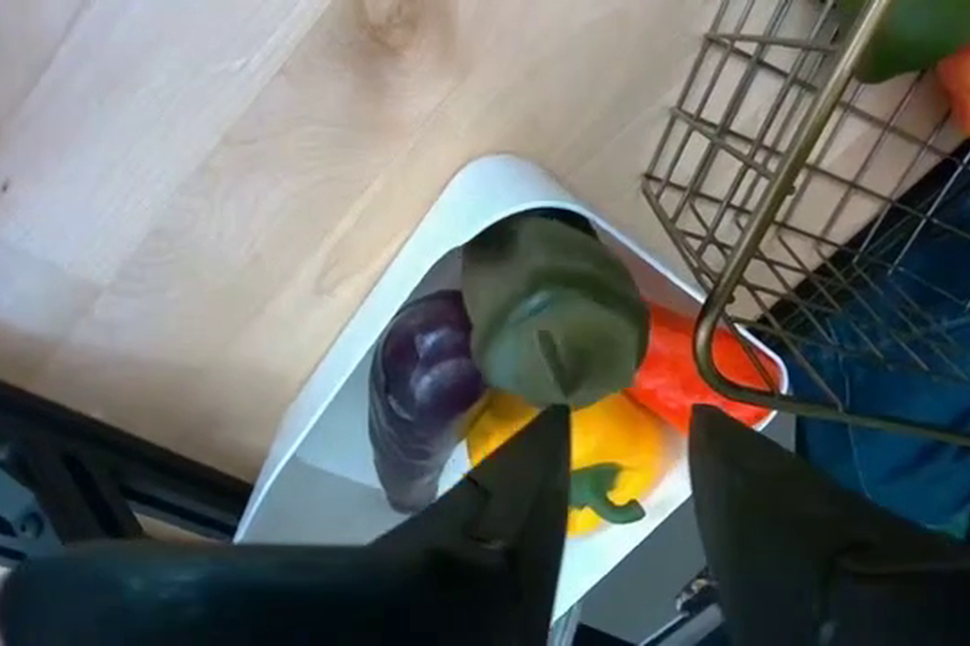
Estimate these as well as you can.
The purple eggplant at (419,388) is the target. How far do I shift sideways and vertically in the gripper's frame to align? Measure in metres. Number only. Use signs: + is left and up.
[+0.06, -0.03]
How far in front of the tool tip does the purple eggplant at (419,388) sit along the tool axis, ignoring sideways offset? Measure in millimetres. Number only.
74
